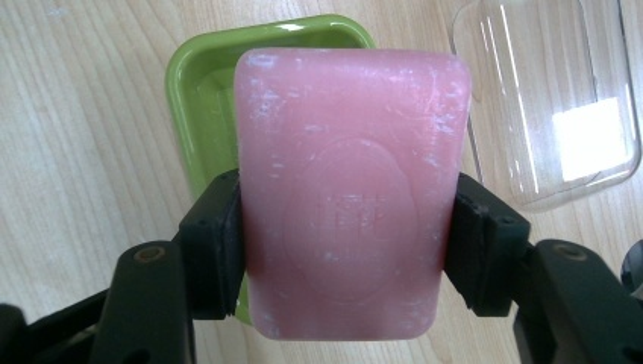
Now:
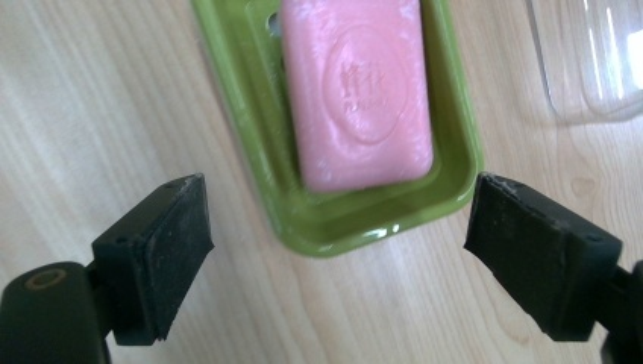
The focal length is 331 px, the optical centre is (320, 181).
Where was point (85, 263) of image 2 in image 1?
[33, 317]
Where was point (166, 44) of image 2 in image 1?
[141, 117]
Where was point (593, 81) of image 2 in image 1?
[519, 173]
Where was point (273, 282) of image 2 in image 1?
[221, 343]
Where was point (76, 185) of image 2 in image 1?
[36, 240]
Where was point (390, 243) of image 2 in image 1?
hidden
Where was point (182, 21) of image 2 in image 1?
[159, 99]
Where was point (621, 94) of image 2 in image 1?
[541, 186]
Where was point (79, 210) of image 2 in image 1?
[36, 264]
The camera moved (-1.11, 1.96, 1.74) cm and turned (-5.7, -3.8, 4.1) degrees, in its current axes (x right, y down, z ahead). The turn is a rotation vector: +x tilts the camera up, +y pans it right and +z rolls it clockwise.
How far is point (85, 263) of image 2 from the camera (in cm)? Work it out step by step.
Match in image 1: (33, 317)
Lens distortion: small
Corrected for the turn = (33, 317) rotated by (5.7, 3.8, -4.1) degrees = (87, 292)
Disparity in y = 292 − 263 = 29 px
Pixels from centre = 292 − 181 = 111 px
Depth = (focal length × move down − pixels from centre × move ahead) ÷ disparity = (331 × 1.96 − 111 × 1.74) ÷ 29 = (648.76 − 193.14) ÷ 29 = 455.62 ÷ 29 = 15.7 cm
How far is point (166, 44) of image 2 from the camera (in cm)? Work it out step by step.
Match in image 1: (141, 117)
Lens distortion: small
Corrected for the turn = (141, 117) rotated by (5.7, 3.8, -4.1) degrees = (160, 97)
Disparity in y = 97 − 44 = 53 px
Pixels from centre = 97 − 181 = -84 px
Depth = (focal length × move down − pixels from centre × move ahead) ÷ disparity = (331 × 1.96 − (-84) × 1.74) ÷ 53 = (648.76 − (-146.16)) ÷ 53 = 794.92 ÷ 53 = 15.0 cm
